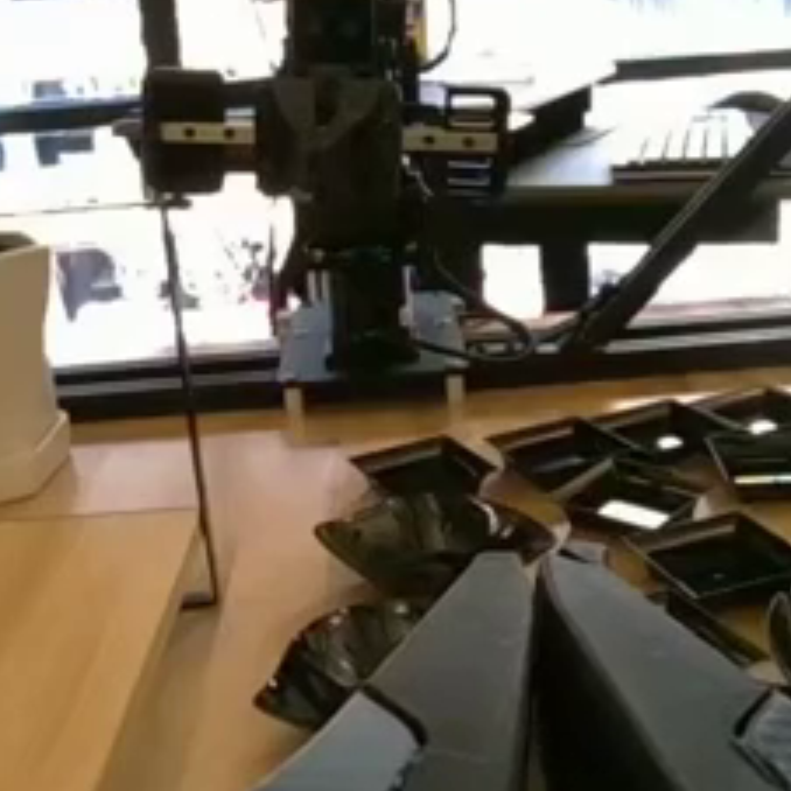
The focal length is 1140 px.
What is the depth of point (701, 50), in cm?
306.6
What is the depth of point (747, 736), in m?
0.067
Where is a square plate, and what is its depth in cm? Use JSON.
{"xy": [432, 463], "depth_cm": 61.3}
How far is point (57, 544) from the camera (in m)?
0.486
